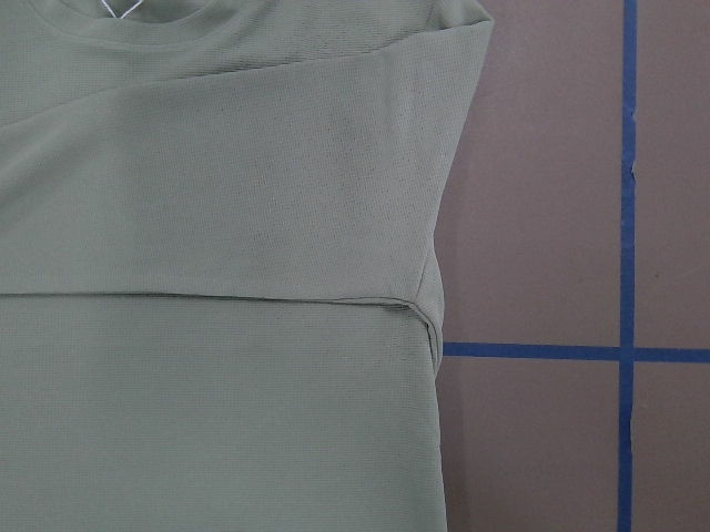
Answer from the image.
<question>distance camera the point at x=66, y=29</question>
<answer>About 38.6cm from the camera.</answer>
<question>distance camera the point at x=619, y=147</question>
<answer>About 37.7cm from the camera.</answer>
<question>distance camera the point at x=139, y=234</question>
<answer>About 37.5cm from the camera.</answer>
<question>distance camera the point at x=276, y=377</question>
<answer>About 36.8cm from the camera.</answer>
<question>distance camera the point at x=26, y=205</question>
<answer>About 37.6cm from the camera.</answer>
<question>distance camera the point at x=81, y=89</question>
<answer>About 38.4cm from the camera.</answer>
